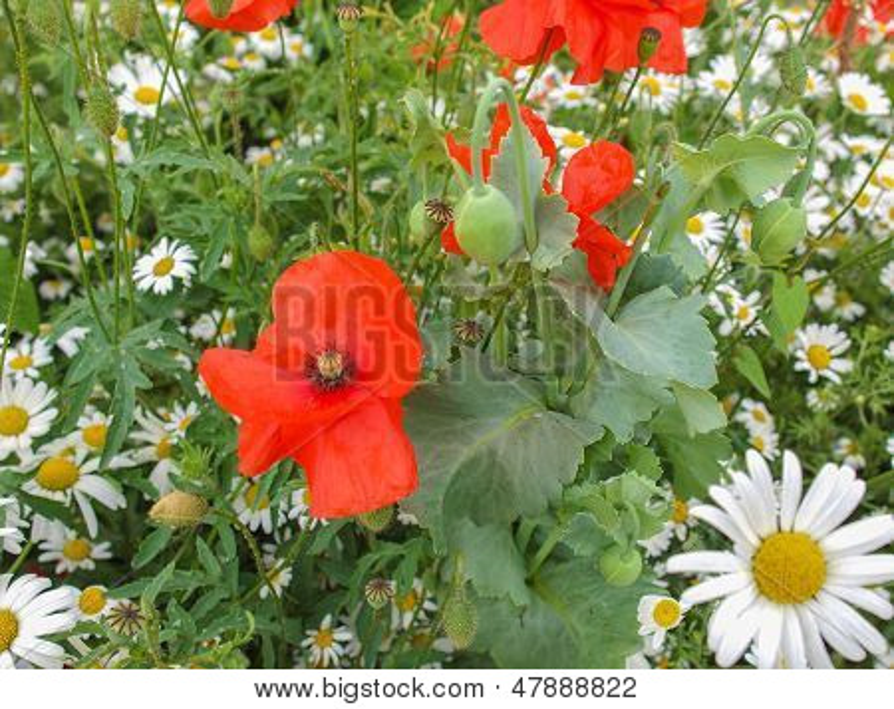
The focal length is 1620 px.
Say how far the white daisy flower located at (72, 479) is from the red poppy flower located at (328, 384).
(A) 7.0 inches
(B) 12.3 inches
(A) 7.0 inches
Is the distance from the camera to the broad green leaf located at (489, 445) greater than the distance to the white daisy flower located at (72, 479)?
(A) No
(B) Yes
(A) No
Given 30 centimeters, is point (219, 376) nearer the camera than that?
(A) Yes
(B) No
(B) No
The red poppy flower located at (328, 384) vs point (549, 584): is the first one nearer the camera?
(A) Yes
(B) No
(A) Yes
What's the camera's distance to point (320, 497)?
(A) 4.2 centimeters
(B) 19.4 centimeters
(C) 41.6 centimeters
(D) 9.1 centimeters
(C) 41.6 centimeters
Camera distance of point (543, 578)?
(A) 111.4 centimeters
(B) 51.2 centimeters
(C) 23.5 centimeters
(B) 51.2 centimeters
